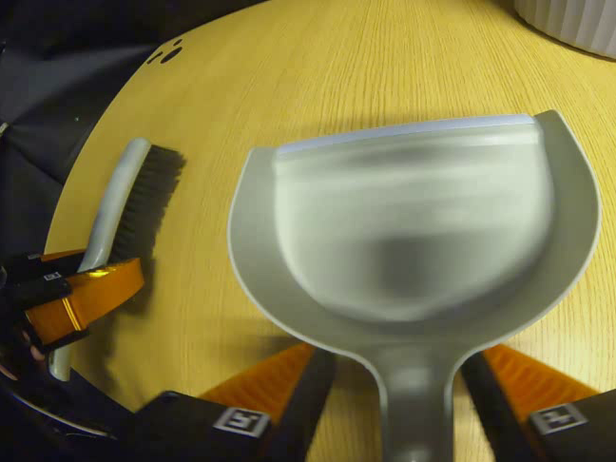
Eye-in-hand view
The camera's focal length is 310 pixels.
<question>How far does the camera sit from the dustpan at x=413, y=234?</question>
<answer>16 centimeters</answer>
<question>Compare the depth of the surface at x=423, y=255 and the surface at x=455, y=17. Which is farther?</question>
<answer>the surface at x=455, y=17</answer>
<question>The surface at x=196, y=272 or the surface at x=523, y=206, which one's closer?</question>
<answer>the surface at x=523, y=206</answer>
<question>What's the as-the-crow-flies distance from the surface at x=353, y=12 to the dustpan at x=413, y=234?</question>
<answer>35 centimeters</answer>
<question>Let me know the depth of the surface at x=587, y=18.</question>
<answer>11 centimeters</answer>
